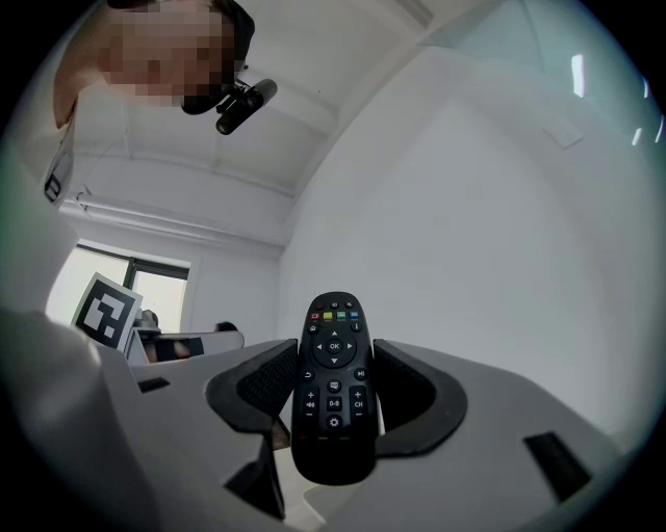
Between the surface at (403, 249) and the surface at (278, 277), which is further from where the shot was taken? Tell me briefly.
The surface at (278, 277), by depth.
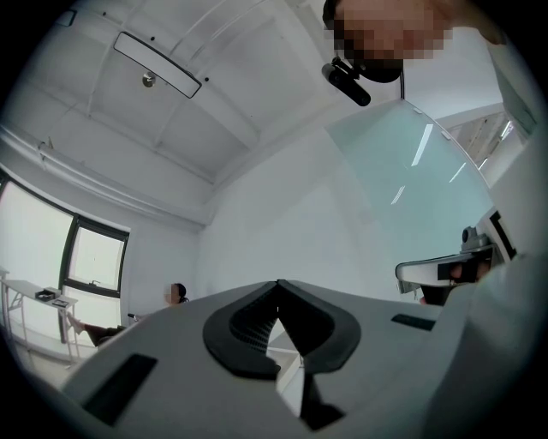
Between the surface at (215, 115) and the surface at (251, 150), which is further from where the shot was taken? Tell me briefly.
The surface at (251, 150), by depth.
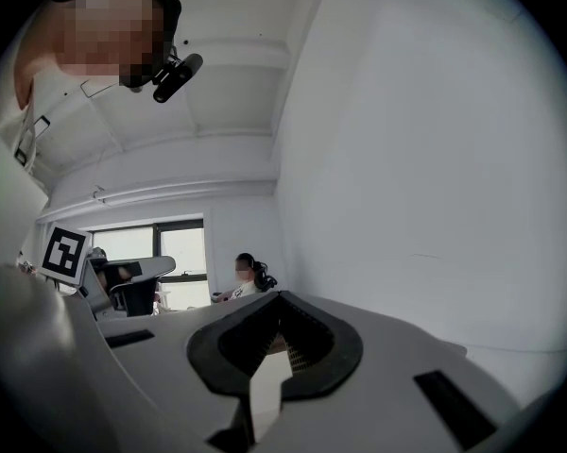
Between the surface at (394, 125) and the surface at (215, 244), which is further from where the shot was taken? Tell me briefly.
The surface at (215, 244), by depth.
